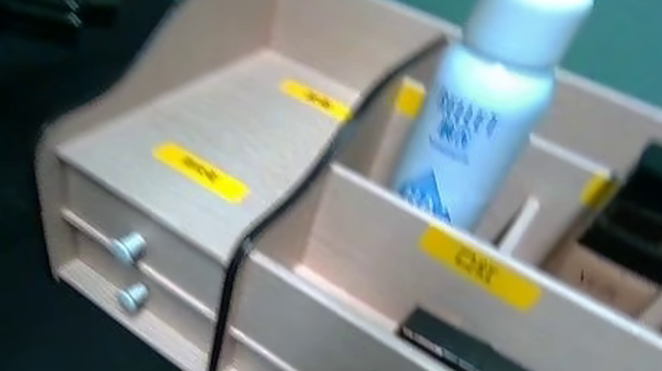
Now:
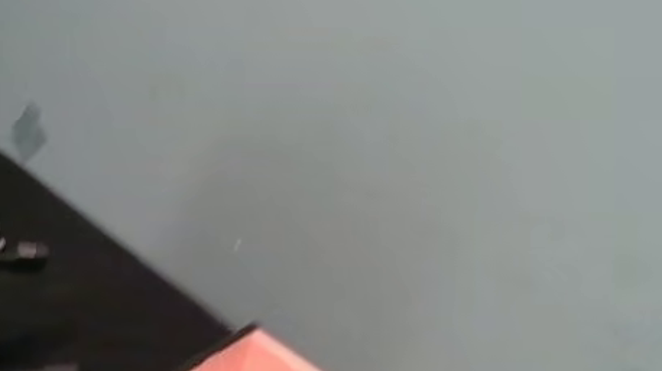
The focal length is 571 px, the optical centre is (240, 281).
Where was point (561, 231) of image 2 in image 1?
out of view
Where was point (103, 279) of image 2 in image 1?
[136, 17]
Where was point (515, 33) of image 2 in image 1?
out of view
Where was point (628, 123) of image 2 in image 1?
out of view
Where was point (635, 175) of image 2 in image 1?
out of view
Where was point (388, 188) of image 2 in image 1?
out of view
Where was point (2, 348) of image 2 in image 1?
[49, 69]
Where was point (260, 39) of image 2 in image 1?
out of view
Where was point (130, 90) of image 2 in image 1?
out of view
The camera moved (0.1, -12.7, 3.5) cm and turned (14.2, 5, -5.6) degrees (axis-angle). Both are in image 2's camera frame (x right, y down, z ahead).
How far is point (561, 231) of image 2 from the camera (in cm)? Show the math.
In image 1: out of view, so can't triangulate
Depth: about 36.4 cm
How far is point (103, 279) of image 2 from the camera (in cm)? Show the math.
In image 1: (136, 17)
Lens distortion: small
With the camera's turn undone = (136, 17) rotated by (-14.2, -5, 5.6) degrees = (112, 161)
Parallax in y = 161 - 279 = -118 px
Pixels from centre = 161 - 281 = -120 px
Depth = (focal length * move down - pixels from centre * move ahead) / parallax = (571 * (-12.7) - (-120) * 3.5) / (-118) = (-7251.7 - (-420)) / (-118) = -6831.7 / (-118) = 57.9 cm
